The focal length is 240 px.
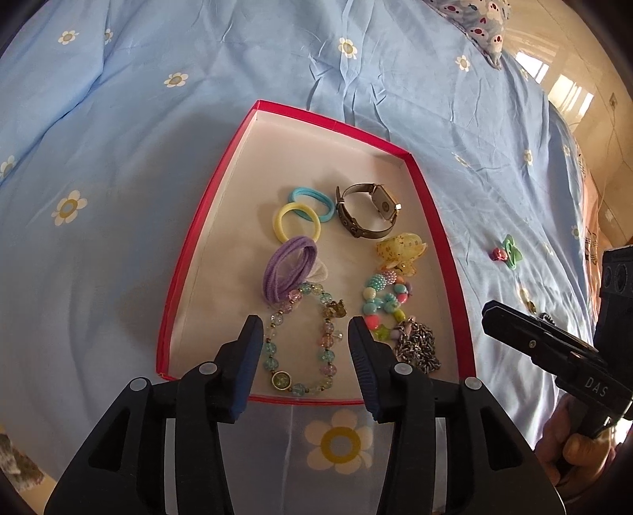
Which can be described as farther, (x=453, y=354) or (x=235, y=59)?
(x=235, y=59)

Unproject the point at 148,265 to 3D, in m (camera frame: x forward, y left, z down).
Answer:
(0.157, 0.118, 0.004)

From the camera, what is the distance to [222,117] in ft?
0.933

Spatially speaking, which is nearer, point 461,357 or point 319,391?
point 319,391

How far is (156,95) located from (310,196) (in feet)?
1.141

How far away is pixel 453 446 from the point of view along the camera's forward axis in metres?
0.049

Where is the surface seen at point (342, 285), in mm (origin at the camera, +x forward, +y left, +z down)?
(178, -28, 18)

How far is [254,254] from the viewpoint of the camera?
0.169 m

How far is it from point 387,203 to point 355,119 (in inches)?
9.53

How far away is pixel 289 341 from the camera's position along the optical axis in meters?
0.144

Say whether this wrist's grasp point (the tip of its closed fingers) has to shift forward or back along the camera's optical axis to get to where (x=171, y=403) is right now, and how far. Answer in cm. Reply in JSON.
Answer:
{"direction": "back", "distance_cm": 6.7}

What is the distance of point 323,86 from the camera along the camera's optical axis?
0.370 metres

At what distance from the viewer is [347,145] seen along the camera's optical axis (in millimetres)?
281

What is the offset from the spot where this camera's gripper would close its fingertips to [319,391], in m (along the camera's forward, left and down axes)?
(0.001, -0.009, 0.044)

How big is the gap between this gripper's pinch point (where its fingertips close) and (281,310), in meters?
0.022

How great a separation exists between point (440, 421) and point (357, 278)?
0.134 m

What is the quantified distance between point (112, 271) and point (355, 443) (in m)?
0.213

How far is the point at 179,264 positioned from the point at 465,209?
1.262ft

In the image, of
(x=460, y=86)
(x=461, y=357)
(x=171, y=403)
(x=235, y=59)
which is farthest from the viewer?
(x=460, y=86)

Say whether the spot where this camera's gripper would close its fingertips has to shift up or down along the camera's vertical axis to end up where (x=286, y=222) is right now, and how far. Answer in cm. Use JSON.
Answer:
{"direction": "up", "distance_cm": 6.5}

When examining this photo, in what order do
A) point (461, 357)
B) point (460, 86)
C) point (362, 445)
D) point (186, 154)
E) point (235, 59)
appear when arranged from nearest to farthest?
point (362, 445) → point (461, 357) → point (186, 154) → point (235, 59) → point (460, 86)

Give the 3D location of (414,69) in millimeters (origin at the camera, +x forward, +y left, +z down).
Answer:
(374, -242, -422)

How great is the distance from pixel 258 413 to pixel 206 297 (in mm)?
78

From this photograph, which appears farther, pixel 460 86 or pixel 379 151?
pixel 460 86

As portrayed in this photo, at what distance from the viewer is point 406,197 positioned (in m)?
0.266

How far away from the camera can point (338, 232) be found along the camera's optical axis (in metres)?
0.205

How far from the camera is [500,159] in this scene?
44.3 cm
